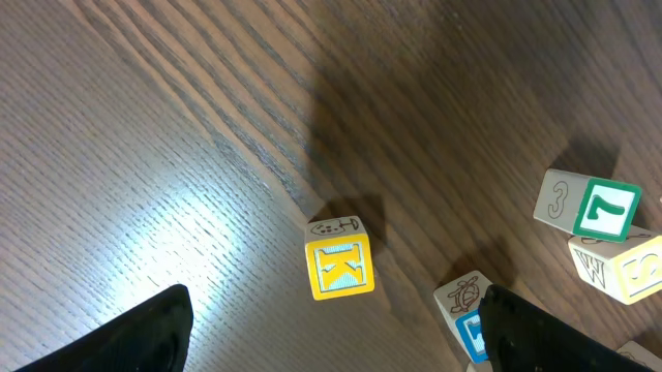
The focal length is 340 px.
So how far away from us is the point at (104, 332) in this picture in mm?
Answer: Roughly 66 millimeters.
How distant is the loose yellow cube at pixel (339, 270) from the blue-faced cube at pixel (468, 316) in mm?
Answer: Roughly 71 millimeters.
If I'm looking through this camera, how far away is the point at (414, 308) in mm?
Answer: Roughly 198 millimeters.
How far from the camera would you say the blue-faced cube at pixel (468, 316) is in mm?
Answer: Roughly 169 millimeters.
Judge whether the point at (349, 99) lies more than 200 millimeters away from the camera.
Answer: No.
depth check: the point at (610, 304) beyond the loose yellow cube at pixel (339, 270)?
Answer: Yes.
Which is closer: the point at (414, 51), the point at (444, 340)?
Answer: The point at (414, 51).
